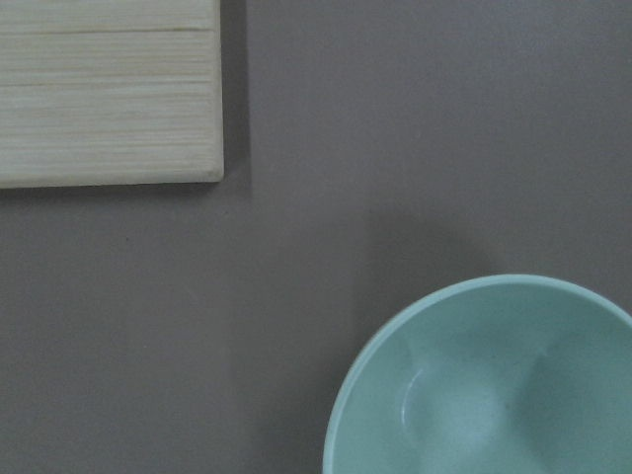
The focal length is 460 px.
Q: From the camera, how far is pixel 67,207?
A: 8.2 inches.
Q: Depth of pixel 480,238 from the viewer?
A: 8.6 inches.
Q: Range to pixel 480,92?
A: 8.6 inches.
